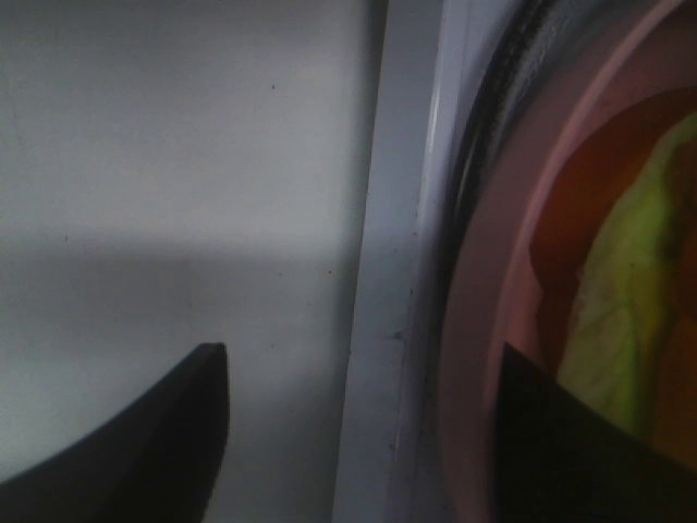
[request] Relative to the gripper's fingertips, what are the x, y and z of the sandwich? Camera axes x right, y down, z forward; units cm.
[reply] (6.8, -0.9, 1.6)
